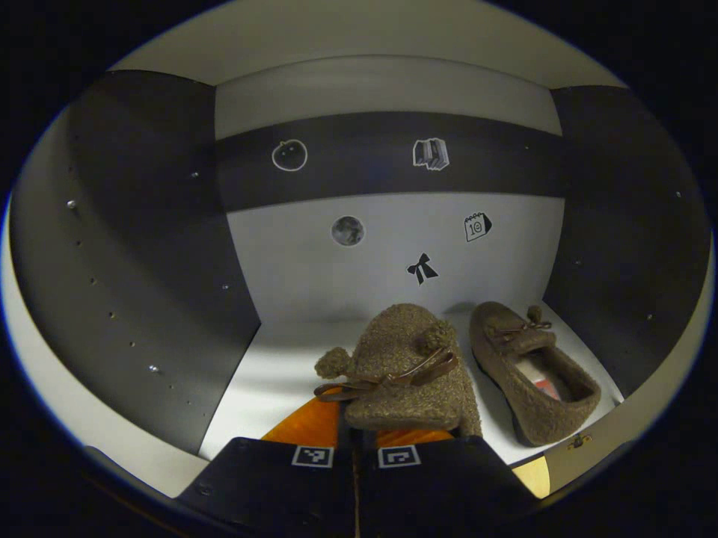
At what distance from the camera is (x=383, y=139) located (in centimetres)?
23.9

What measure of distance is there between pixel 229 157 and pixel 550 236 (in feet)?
1.59

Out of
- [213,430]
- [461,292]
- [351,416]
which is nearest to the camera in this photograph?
[351,416]

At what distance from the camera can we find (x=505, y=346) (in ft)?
0.59

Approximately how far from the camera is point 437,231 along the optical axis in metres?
0.29

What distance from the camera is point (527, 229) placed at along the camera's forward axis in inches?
11.29

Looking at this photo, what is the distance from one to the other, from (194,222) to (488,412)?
391 mm

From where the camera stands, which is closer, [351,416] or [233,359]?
[351,416]

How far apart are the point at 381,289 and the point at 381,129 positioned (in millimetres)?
236

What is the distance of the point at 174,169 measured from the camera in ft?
0.55

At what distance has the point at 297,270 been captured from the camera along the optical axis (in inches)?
12.30

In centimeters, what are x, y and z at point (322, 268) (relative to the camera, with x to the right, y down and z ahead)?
(-4.8, -0.1, 31.2)

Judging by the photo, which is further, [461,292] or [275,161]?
[461,292]

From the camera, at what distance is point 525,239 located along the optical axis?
29.5 cm

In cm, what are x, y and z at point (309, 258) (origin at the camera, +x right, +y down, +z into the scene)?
(-6.5, -1.5, 30.6)

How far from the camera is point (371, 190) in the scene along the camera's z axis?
0.877 feet

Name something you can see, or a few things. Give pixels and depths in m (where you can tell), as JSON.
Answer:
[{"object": "fuzzy brown shoe", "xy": [402, 373]}, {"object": "white shelf", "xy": [274, 381], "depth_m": 0.250}]

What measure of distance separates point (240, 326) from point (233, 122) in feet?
1.02
